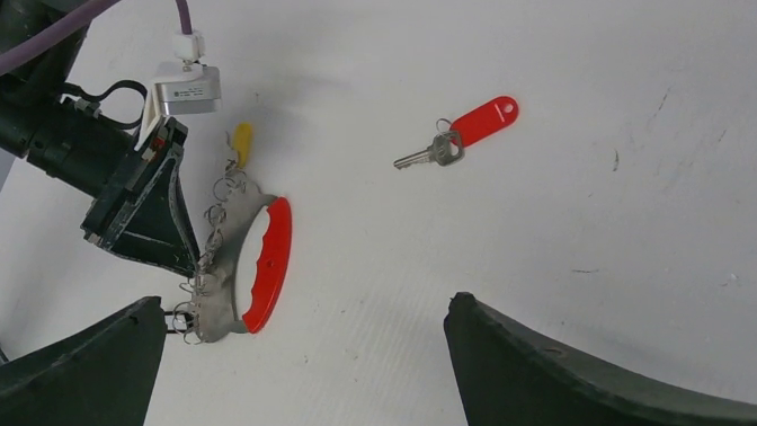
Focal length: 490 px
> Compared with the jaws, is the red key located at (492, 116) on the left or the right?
Right
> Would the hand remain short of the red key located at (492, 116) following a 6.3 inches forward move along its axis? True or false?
True
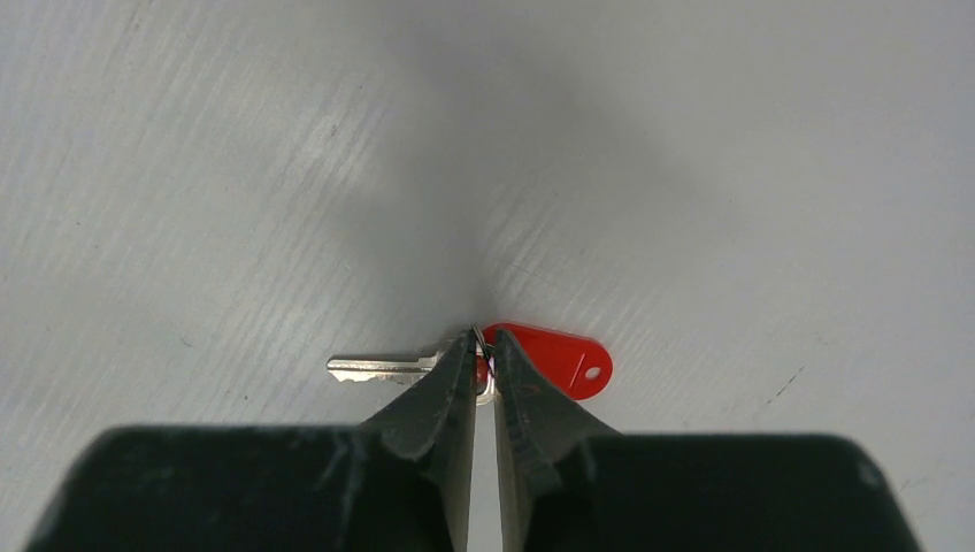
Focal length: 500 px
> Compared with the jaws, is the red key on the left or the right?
Right
